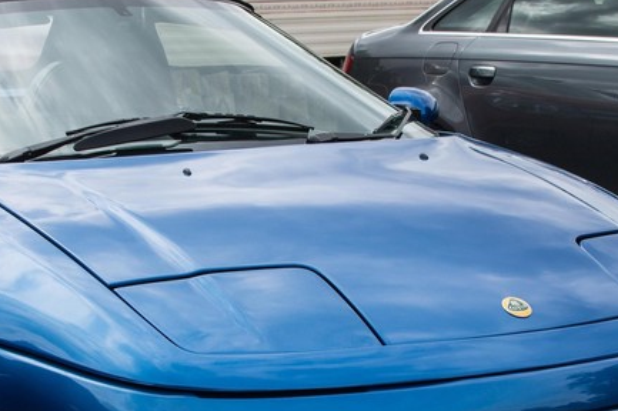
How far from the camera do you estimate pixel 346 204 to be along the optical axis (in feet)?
12.4

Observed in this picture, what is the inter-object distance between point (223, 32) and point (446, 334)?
1716mm

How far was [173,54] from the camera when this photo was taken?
4.45 metres

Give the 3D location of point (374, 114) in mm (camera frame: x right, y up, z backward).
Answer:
(172, 237, -4585)

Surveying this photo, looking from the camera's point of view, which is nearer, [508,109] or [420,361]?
[420,361]

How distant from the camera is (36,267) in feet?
11.2

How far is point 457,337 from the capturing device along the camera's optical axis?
3303mm

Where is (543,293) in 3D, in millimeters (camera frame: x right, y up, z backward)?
(470, -177, -3507)

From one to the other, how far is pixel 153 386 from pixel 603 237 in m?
1.20

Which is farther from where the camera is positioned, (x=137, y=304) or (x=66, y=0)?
(x=66, y=0)

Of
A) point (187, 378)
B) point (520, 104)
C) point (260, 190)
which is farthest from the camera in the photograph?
point (520, 104)

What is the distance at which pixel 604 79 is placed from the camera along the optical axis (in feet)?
21.9

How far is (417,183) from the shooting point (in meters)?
3.98

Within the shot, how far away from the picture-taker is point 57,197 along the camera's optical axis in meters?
3.70

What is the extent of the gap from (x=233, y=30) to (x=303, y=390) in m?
1.88

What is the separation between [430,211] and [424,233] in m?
0.12

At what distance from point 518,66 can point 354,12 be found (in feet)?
45.3

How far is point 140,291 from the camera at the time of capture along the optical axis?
3322 mm

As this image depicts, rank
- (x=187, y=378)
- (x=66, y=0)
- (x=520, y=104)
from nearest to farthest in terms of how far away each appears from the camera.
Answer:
(x=187, y=378) → (x=66, y=0) → (x=520, y=104)

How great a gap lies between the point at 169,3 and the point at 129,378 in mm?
1763

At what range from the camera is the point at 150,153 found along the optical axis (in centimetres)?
404

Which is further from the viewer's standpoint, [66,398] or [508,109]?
[508,109]

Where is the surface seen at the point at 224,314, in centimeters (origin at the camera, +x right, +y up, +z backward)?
(-16, -21, -328)
